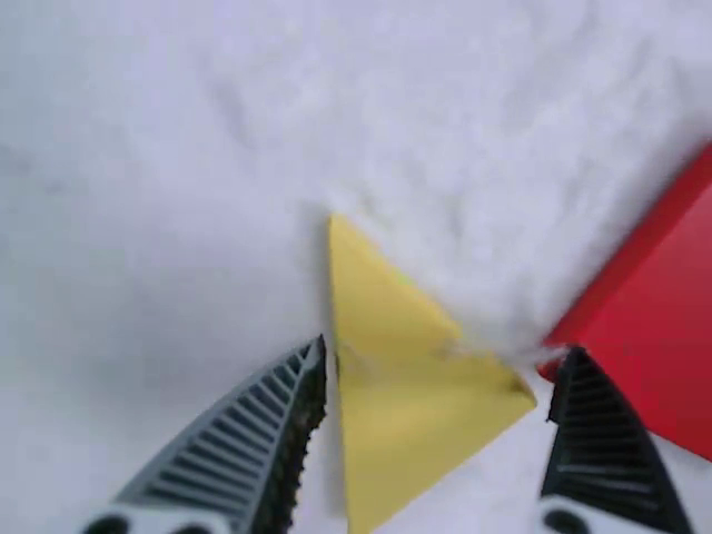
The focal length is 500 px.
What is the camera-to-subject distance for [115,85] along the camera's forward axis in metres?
0.102

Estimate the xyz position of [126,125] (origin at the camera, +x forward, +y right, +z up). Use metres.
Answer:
(0.106, -0.048, 0.030)

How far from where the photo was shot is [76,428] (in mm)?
138

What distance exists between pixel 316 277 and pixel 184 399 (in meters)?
0.051

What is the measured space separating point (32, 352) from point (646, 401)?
0.504 feet

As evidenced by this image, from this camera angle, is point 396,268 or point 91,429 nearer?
point 396,268

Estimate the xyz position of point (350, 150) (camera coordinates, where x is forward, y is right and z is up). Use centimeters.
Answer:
(10.7, -0.1, 2.5)

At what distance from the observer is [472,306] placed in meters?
0.121

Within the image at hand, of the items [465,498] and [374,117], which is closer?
[374,117]

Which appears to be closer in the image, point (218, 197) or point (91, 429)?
point (218, 197)

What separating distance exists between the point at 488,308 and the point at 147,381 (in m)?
0.089

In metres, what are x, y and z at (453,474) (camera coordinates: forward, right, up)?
(0.141, 0.027, -0.058)

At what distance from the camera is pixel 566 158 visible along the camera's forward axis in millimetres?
107

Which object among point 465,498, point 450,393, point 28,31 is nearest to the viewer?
point 28,31

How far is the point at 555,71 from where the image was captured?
0.100 meters

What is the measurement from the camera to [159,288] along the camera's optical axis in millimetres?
121

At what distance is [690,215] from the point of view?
0.339ft

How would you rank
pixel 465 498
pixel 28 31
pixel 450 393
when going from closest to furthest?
pixel 28 31
pixel 450 393
pixel 465 498

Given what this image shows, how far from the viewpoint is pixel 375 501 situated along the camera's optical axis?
0.137m

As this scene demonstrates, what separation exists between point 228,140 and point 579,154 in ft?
0.243

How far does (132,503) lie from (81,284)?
6.3cm

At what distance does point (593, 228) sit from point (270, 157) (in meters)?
0.073

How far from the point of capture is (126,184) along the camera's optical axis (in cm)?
11.1
